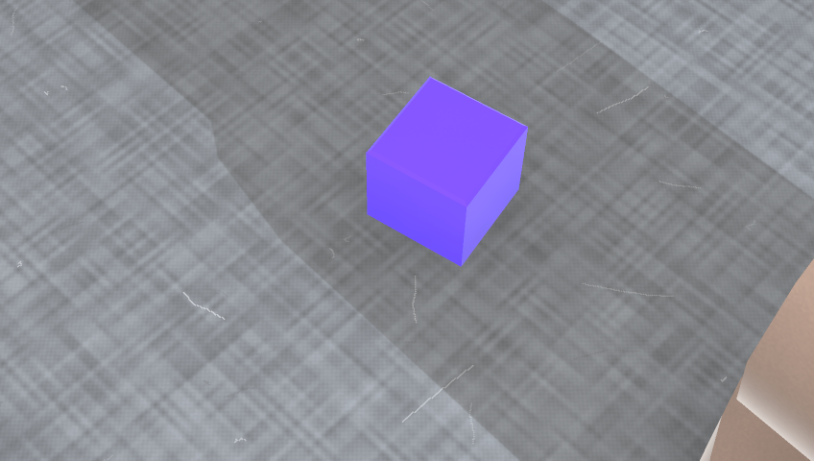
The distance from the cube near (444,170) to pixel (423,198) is 1.0 cm.
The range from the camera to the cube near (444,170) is 36.3 cm.
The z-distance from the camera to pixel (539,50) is 42.9 cm.
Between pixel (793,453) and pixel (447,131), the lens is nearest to pixel (793,453).
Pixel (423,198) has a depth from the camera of 36.8 cm.
